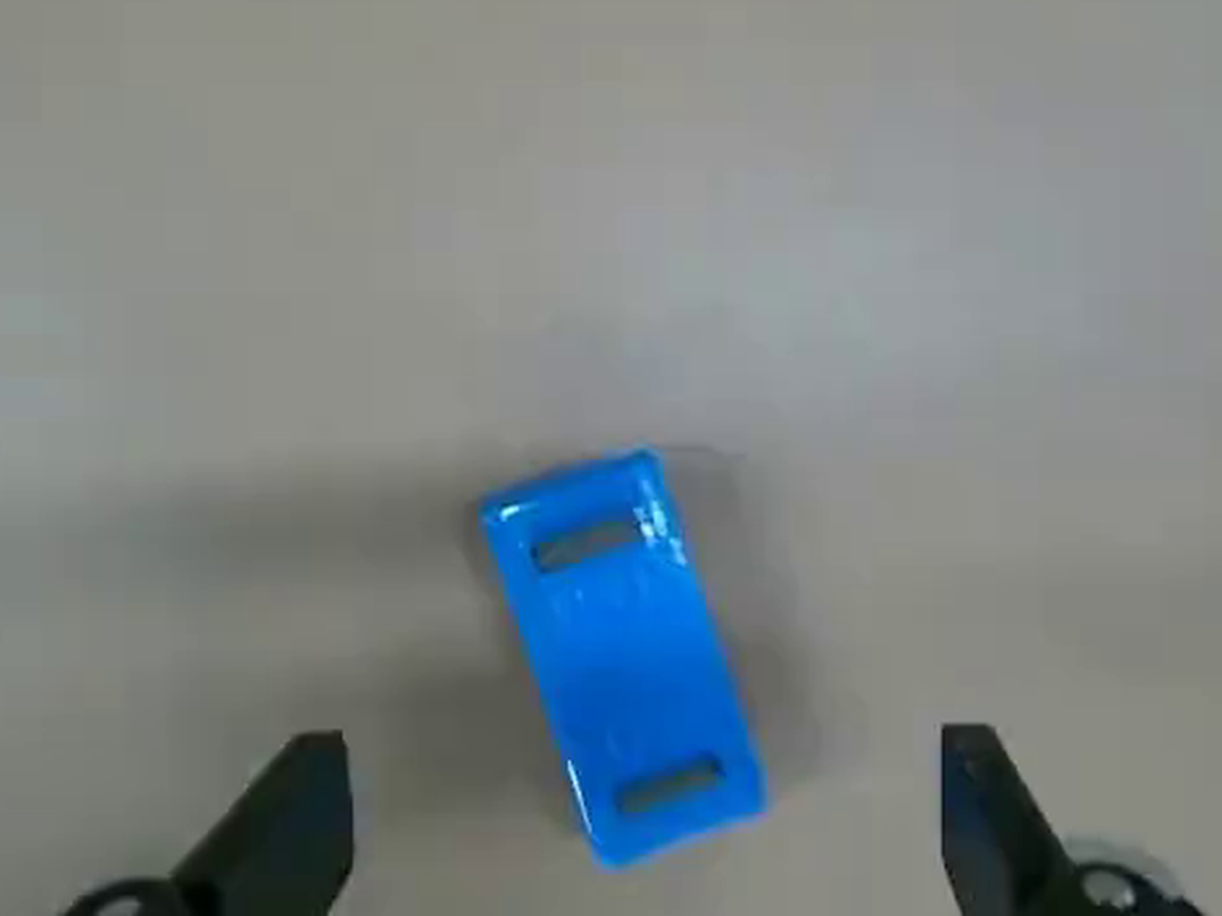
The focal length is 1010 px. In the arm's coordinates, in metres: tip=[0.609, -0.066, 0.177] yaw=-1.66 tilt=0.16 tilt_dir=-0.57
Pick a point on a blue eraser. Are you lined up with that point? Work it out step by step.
Blue eraser: at (587, 543)
Going straight down, the gripper lands at: (647, 583)
Gap right in the picture ≈ -0.017 m
Gap up in the picture ≈ 0.012 m
Picture right, in the arm's axes = (cos(yaw), sin(yaw)) = (cos(-1.66), sin(-1.66)) = (-0.089, -0.996)
Picture up, in the arm's axes = (-sin(yaw), cos(yaw)) = (0.996, -0.089)
Move = gap right × picture right + gap up × picture up = -0.017 × (-0.089, -0.996) + 0.012 × (0.996, -0.089) = (0.013, 0.016) m
New position = tip + move = (0.609, -0.066) + (0.013, 0.016) = (0.622, -0.050) m
Length of the move = √(0.013² + 0.016²) = 0.021 m
Lined up (within 0.02 m)? 0.021 ≥ 0.02, so no
